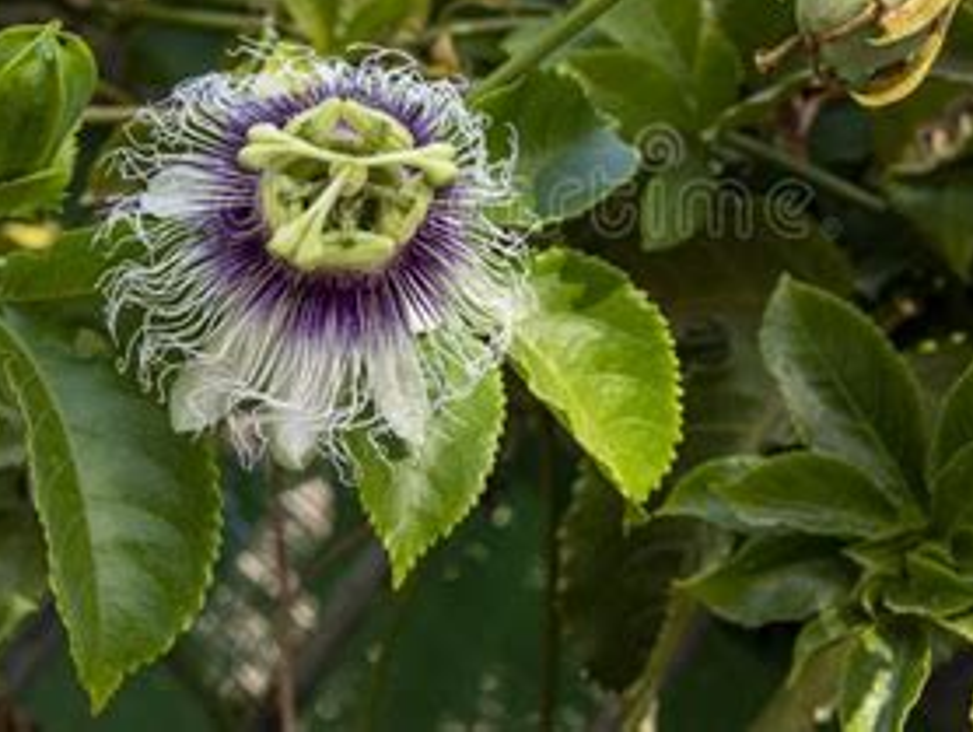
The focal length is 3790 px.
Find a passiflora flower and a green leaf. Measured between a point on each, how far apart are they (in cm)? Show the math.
Passiflora flower: pixel (313, 250), depth ≈ 57.3 cm
Green leaf: pixel (110, 502), depth ≈ 59.3 cm
Difference across the image ≈ 5.2 cm
Depth difference = 59.3 − 57.3 = 2.0 cm
Total distance = √(difference across the image² + depth difference²) = √(5.2² + 2.0²) = 5.6 cm
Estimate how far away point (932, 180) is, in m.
0.75
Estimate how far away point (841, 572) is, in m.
0.65
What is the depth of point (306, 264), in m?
0.58
